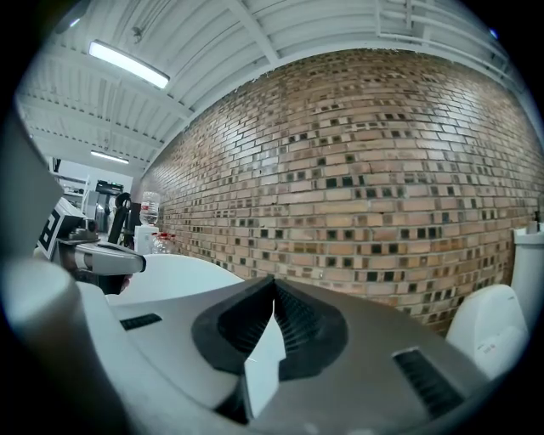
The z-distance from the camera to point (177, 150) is 155.9 cm.
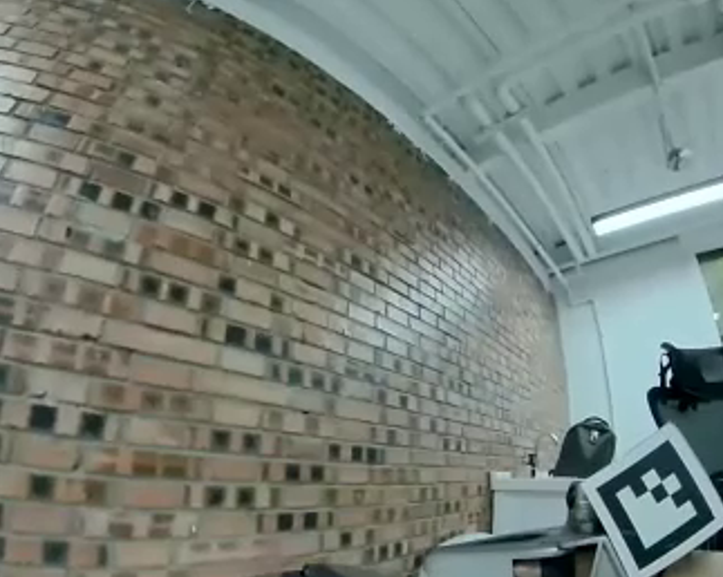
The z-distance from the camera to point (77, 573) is 29.6 cm.
